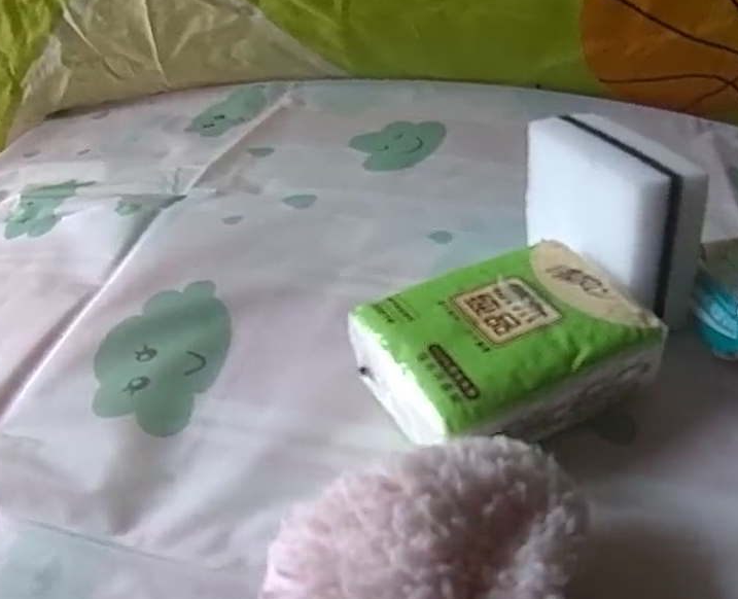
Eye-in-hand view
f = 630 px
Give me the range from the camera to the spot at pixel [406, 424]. 150mm or so.
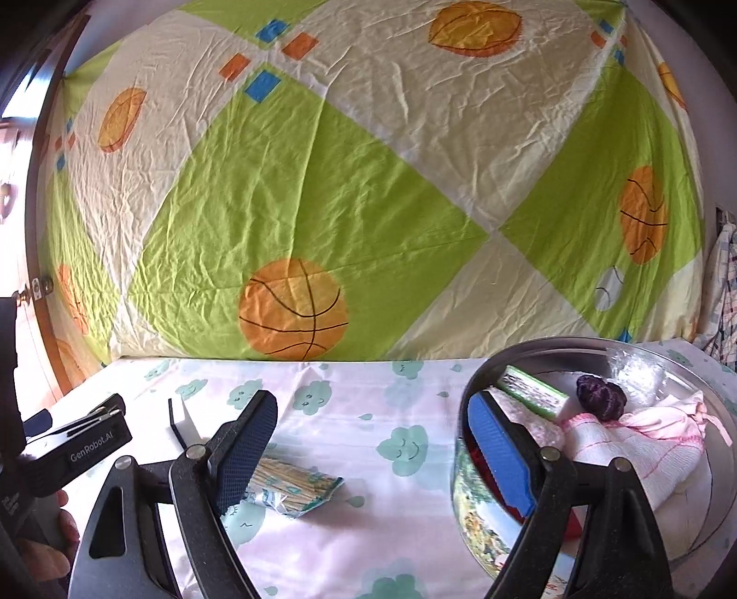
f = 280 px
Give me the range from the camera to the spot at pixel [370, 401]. 303mm or so.
